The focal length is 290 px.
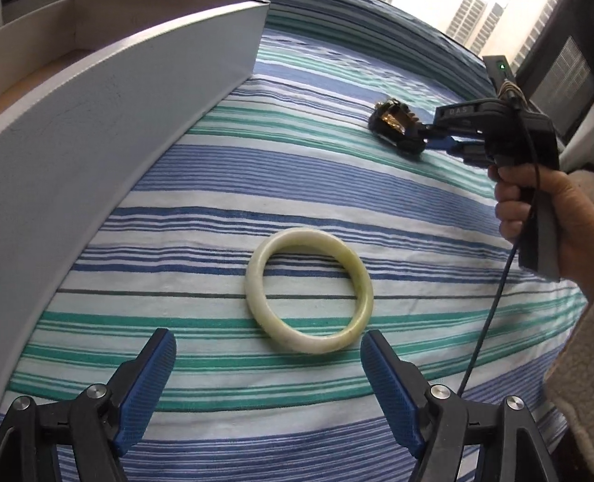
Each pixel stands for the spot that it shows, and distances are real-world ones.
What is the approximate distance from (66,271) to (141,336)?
61 mm

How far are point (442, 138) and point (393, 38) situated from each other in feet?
1.369

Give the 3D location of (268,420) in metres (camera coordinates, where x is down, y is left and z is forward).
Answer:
(0.089, 0.012, 0.122)

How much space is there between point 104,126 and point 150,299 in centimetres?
9.6

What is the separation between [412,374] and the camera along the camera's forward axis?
81 mm

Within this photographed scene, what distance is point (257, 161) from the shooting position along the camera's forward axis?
21.8cm

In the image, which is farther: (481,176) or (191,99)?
(481,176)

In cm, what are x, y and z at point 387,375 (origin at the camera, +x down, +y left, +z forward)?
(4.3, -3.1, 8.4)

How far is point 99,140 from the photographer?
0.115 m

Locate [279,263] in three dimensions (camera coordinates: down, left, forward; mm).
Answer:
(14, 10, 174)

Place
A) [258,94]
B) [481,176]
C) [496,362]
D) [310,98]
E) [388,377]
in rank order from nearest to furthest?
[388,377], [496,362], [258,94], [310,98], [481,176]

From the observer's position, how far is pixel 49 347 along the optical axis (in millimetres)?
101

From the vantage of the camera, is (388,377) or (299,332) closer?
(388,377)

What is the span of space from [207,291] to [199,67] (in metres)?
0.163

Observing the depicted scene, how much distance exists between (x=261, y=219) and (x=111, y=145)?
106mm

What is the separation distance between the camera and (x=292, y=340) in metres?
0.141

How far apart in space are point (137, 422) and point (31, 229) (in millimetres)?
98

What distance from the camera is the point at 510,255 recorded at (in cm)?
26.0

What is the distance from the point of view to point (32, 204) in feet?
0.274

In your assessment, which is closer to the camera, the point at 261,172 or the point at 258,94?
the point at 261,172

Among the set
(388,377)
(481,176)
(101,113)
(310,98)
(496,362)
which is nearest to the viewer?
(388,377)

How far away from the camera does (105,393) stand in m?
0.059

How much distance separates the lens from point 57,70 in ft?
0.741
